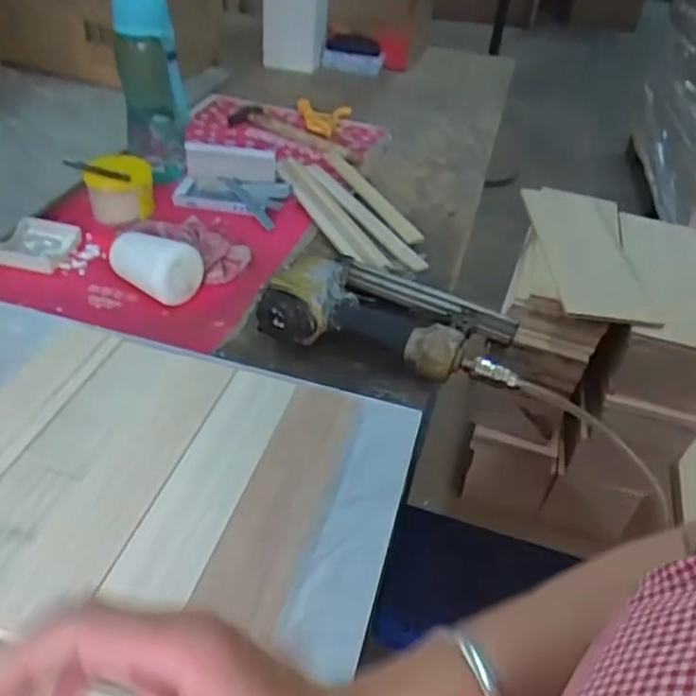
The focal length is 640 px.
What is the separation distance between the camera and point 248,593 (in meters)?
0.43

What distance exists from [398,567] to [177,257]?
46.8cm

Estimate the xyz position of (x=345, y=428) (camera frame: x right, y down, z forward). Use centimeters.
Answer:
(-0.2, 6.8, 53.8)

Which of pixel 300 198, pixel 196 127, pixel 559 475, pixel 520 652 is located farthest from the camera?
pixel 196 127

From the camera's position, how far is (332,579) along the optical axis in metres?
0.44

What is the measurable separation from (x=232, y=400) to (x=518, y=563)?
0.46 m

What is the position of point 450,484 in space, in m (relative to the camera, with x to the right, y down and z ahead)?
(0.162, 0.216, 1.005)

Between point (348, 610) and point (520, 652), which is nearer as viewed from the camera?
point (520, 652)

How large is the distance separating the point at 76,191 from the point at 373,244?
1.214 feet

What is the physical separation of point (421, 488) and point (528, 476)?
11.29 inches

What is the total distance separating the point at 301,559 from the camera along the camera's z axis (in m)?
0.45

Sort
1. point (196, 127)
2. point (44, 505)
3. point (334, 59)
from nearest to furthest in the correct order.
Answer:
point (44, 505), point (196, 127), point (334, 59)

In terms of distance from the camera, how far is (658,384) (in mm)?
659

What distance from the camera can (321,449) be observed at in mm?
520

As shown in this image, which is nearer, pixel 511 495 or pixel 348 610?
pixel 348 610

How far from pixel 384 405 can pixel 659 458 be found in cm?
35.5

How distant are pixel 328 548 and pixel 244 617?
7.5 cm

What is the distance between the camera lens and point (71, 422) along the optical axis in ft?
1.68

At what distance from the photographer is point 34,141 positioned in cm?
89.7

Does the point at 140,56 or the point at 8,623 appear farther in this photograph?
the point at 140,56

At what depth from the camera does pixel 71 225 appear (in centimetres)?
76.0

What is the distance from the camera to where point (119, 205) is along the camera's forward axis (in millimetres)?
780

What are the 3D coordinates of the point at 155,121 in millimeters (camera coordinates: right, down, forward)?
(-267, -314, 882)
